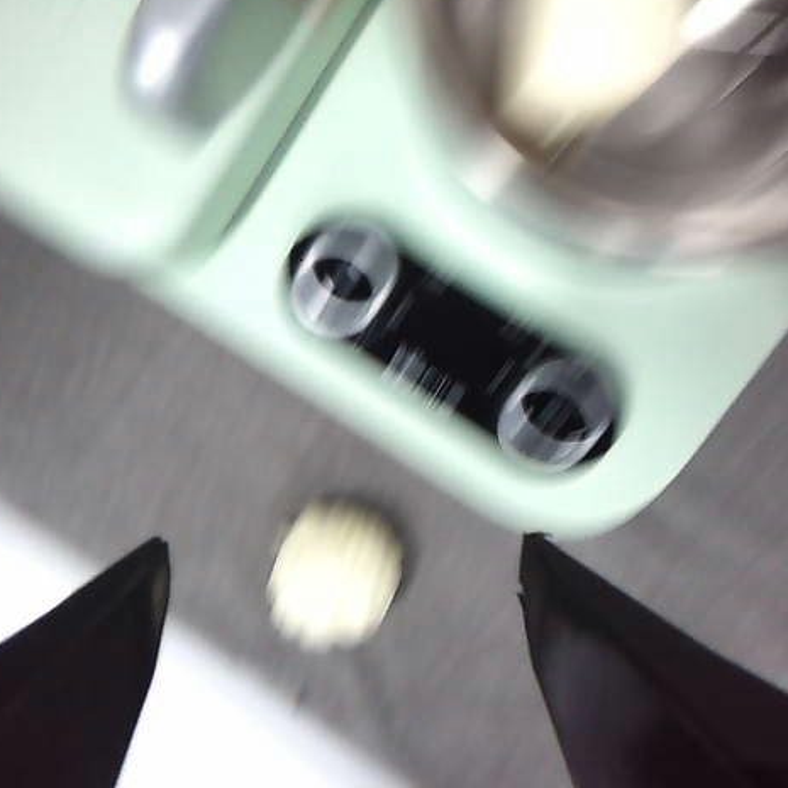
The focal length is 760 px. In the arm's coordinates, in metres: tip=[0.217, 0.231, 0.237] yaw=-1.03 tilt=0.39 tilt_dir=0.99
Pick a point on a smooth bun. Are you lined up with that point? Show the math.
Smooth bun: pixel (582, 44)
Spot straight below the gripper: (416, 451)
Offset right in the image: about 0.047 m
Offset up in the image: about 0.114 m
Image right, in the arm's axes = (cos(yaw), sin(yaw)) = (cos(-1.03), sin(-1.03)) = (0.515, -0.857)
Image up, in the arm's axes = (-sin(yaw), cos(yaw)) = (0.857, 0.515)
Move = offset right * image right + offset up * image up = 0.047 * (0.515, -0.857) + 0.114 * (0.857, 0.515) = (0.122, 0.018) m
Goal = tip + move = (0.217, 0.231) + (0.122, 0.018) = (0.339, 0.249) m
Length of the move = sqrt(0.122^2 + 0.018^2) = 0.123 m
Lined up (within 0.02 m)? 0.123 >= 0.02, so no
